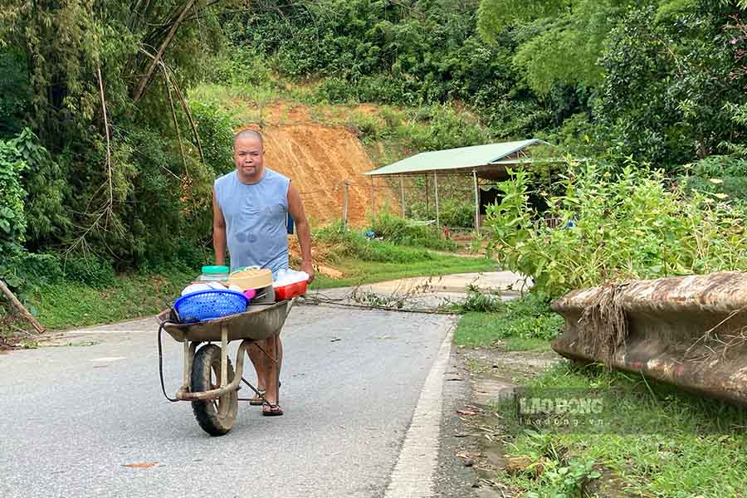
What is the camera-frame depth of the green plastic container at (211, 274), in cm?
596.9
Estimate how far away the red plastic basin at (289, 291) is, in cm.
623.8
